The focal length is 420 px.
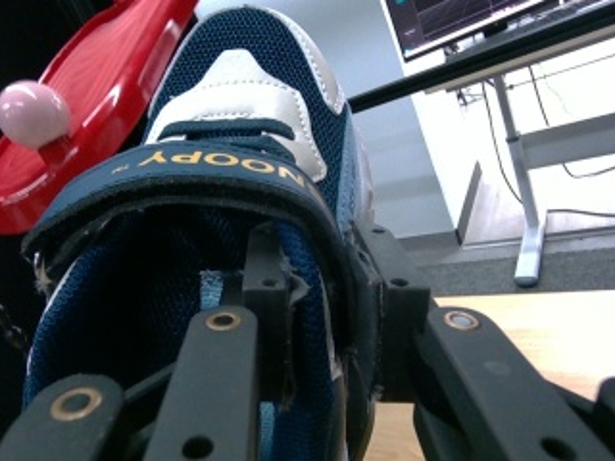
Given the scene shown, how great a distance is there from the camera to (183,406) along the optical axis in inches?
2.05

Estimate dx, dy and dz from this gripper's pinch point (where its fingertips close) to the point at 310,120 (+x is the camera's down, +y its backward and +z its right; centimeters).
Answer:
(-4.4, -3.1, -0.1)

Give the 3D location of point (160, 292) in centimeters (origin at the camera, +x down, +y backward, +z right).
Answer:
(1.8, -11.5, -4.1)

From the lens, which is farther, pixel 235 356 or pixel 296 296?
pixel 296 296

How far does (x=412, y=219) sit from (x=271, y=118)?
5.780 feet

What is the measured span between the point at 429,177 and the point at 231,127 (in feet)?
5.492

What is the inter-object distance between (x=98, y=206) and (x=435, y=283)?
5.450ft

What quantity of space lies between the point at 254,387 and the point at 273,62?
12.3 centimetres

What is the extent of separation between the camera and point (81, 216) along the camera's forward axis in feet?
0.279

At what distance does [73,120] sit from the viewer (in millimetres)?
203

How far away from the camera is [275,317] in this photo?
0.075m

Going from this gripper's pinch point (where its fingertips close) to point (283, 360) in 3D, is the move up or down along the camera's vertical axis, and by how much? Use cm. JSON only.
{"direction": "down", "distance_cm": 1.7}

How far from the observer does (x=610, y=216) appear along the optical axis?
157.9cm

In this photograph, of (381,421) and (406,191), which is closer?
(381,421)

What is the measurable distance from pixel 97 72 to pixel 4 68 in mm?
1323

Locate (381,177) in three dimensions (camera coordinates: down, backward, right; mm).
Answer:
(-223, -1783, 308)

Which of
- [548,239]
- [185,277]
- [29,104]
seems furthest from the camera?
[548,239]

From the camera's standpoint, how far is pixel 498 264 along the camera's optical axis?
5.225 feet

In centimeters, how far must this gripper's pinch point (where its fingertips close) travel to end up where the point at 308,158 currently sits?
3.5

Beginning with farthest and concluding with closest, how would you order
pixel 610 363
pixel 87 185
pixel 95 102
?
pixel 610 363 > pixel 95 102 > pixel 87 185

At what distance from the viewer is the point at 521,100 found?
159.7cm

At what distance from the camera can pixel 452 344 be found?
6.6 centimetres

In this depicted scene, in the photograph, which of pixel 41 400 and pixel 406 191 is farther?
pixel 406 191

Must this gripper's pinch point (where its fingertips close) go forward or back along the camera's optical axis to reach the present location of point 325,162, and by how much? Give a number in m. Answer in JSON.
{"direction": "forward", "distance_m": 0.026}

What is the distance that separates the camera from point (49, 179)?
7.38 inches

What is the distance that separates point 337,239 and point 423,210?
175.9 cm

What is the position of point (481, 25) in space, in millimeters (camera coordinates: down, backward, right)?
(-681, -1418, 576)
